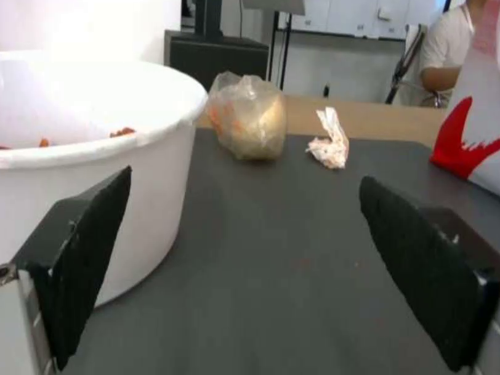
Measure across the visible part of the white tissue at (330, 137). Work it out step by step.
Physical span ≈ 7.6 cm
Edges: (324, 165), (337, 114)
Span in pixels = √((337 − 324)² + (165 − 114)²) = 53 px
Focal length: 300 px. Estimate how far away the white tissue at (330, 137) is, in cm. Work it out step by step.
Depth = focal length × physical span / span in pixels = 300 × 7.6 / 53 = 43.0 cm
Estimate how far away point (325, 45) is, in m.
3.012
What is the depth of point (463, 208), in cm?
35.0
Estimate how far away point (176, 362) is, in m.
0.165
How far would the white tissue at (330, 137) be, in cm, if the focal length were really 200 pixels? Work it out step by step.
Depth = focal length × physical span / span in pixels = 200 × 7.6 / 53 = 28.7 cm
